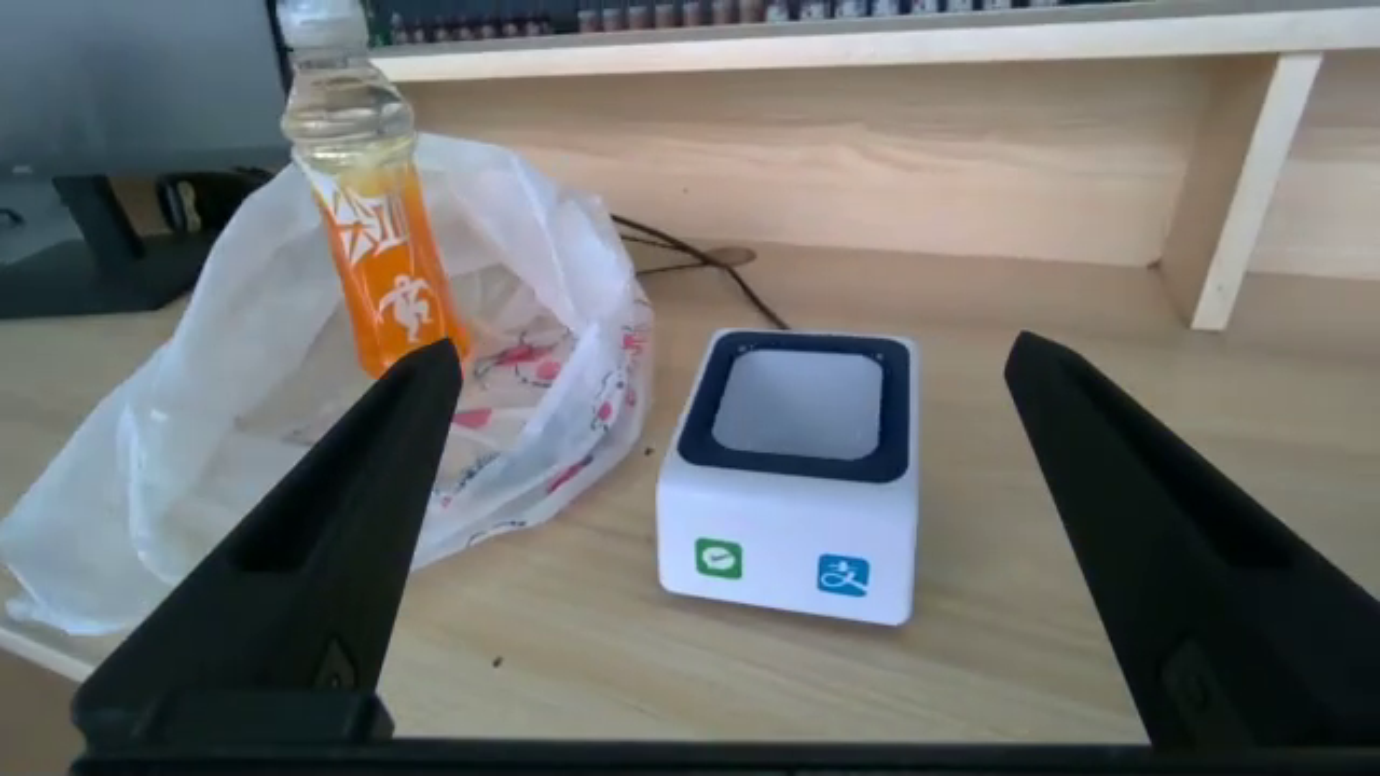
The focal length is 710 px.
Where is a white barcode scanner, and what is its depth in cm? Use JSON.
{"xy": [788, 475], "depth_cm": 27.0}
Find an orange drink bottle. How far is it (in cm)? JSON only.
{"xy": [380, 205], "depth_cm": 39.2}
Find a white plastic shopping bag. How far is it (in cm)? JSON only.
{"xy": [238, 451], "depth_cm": 39.1}
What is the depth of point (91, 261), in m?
0.721
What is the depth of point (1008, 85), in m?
0.509
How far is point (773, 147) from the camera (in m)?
0.599
